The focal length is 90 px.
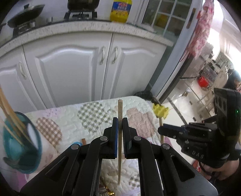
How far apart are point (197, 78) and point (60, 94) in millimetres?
4004

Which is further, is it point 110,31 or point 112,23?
point 110,31

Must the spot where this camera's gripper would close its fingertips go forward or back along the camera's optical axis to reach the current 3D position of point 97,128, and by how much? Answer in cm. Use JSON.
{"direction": "forward", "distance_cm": 14.5}

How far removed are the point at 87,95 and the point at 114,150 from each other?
2.006 ft

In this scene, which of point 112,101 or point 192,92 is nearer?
point 112,101

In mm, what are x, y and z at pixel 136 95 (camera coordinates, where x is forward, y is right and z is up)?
(796, 152, 30)

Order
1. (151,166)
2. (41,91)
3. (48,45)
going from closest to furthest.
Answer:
(151,166), (48,45), (41,91)

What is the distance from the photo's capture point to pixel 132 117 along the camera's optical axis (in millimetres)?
331

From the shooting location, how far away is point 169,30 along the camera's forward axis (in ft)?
1.733

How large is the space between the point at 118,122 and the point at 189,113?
5.366ft

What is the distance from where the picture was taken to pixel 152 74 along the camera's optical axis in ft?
2.512

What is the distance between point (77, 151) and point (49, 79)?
1.661 feet

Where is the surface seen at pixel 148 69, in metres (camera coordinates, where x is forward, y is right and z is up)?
(0.691, 0.239, 0.235)

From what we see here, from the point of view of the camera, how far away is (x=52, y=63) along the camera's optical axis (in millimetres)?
342

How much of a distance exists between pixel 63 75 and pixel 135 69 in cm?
47.5

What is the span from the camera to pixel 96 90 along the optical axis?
24.99 inches

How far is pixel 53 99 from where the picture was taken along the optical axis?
50.9 centimetres

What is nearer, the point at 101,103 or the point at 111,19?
the point at 101,103

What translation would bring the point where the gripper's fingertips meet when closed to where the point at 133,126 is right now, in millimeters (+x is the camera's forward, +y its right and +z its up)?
(179, 50, -61)

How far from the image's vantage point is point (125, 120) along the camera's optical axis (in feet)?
0.366

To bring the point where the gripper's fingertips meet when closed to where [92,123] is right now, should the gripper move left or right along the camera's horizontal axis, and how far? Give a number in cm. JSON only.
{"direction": "left", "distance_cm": 8.4}

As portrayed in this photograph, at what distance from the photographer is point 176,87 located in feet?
3.199

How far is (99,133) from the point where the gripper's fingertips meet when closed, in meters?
0.166

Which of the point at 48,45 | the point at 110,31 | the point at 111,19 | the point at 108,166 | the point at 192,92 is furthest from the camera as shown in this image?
the point at 192,92

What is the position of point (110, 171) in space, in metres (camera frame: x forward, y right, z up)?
(0.197, -0.024, -0.199)

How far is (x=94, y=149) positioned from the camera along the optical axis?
0.062 meters

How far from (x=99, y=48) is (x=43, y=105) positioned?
1.764ft
